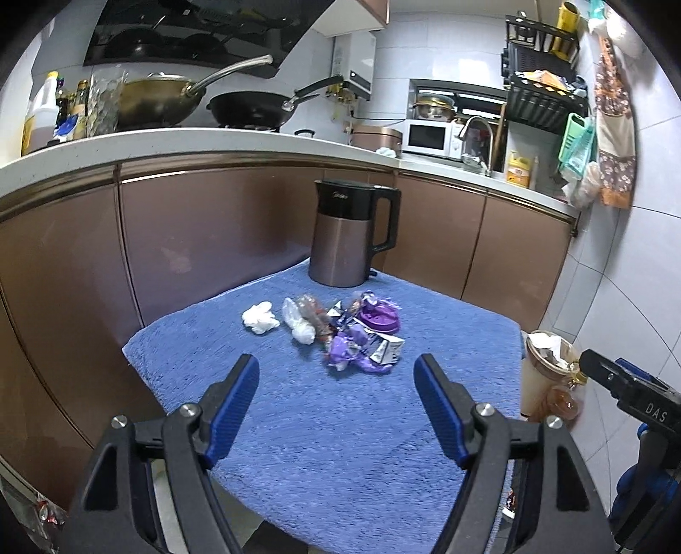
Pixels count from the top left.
[INFO] pixel of the brown electric kettle: (345, 239)
[INFO] dist point (490, 110) to point (365, 171) (inches): 51
[INFO] camera-to-white crumpled tissue at (260, 318) distance (inches): 16
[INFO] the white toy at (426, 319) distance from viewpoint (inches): not found
[INFO] front-most of point (290, 239), point (233, 406): point (233, 406)
[INFO] blue towel-covered table (x, y): (324, 426)
